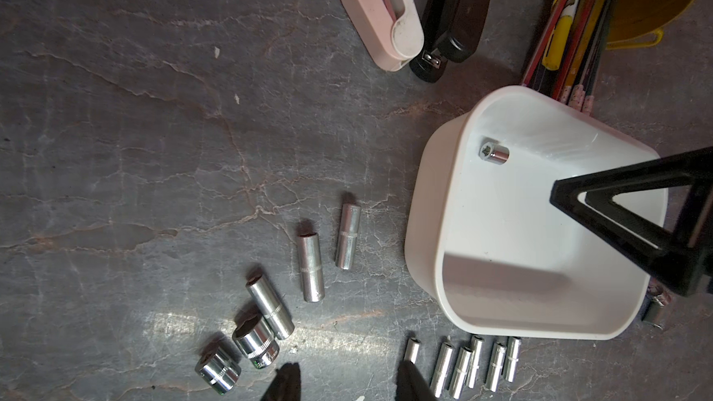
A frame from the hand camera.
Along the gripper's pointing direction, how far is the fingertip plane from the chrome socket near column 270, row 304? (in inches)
3.6 inches.
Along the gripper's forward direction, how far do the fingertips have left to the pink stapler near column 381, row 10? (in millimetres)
171 millimetres.
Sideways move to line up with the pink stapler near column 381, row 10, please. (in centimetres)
Right 2.4 centimetres.
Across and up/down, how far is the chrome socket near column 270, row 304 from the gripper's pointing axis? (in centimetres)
Left 5.6 centimetres and down 5.4 centimetres.
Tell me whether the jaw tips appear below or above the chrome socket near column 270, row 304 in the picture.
Below.
